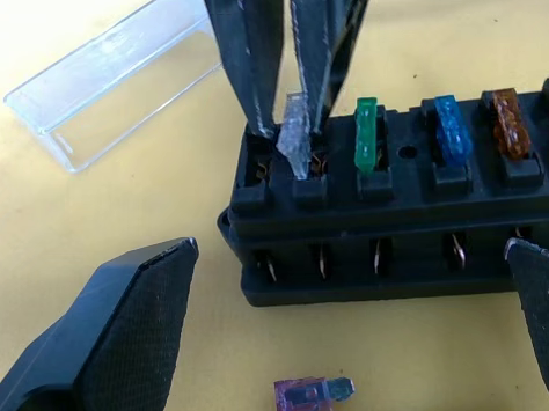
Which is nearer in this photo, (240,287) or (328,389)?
(328,389)

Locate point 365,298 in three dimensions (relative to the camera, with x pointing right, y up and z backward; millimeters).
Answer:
(24, -24, -117)

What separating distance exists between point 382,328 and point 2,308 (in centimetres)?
11.8

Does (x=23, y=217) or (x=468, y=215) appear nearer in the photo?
(x=468, y=215)

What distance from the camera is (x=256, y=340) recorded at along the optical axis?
0.399ft

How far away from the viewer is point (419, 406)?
10.0 centimetres

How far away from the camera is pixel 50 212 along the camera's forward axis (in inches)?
6.76

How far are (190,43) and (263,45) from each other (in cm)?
11.8

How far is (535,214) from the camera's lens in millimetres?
99

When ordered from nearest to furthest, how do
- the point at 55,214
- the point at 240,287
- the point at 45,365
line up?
the point at 45,365 < the point at 240,287 < the point at 55,214

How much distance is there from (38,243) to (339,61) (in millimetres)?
122

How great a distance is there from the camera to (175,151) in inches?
6.92

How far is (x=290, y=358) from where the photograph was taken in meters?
0.116

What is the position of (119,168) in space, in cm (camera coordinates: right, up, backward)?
(-5.8, 1.4, -17.7)

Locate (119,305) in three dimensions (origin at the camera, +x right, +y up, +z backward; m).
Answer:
(-0.023, -0.015, -0.069)

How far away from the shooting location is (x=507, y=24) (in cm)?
17.9

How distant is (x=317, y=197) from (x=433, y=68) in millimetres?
100

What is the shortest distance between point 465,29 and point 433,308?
125 millimetres

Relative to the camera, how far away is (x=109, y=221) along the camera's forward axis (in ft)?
0.529

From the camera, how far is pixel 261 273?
120 mm

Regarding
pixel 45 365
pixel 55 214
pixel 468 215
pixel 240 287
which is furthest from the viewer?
pixel 55 214

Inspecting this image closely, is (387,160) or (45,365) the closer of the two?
(45,365)
